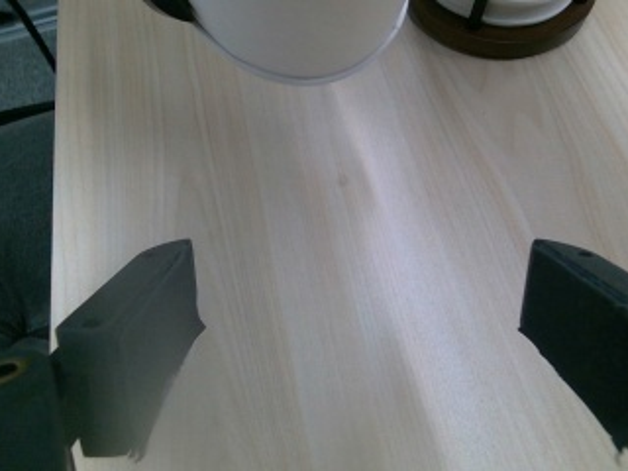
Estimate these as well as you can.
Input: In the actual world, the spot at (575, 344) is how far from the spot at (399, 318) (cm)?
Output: Approximately 11.3 centimetres.
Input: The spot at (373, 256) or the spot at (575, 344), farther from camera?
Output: The spot at (373, 256).
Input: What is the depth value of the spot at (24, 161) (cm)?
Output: Approximately 33.6 centimetres.
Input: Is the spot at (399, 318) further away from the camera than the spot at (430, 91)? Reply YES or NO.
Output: NO.
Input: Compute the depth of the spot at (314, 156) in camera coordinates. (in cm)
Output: Approximately 22.6 centimetres.
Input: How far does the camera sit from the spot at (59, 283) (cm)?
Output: Approximately 20.8 centimetres.
